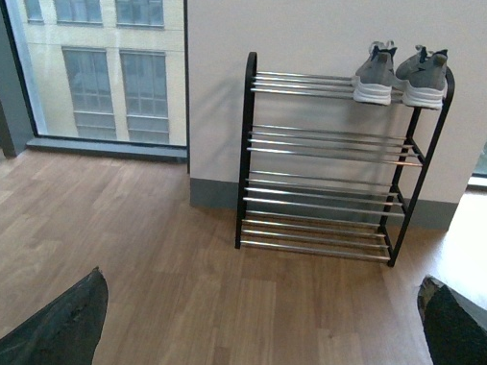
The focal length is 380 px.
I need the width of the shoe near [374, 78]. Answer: 7.3 centimetres.
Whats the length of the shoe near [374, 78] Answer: 13.0 centimetres.
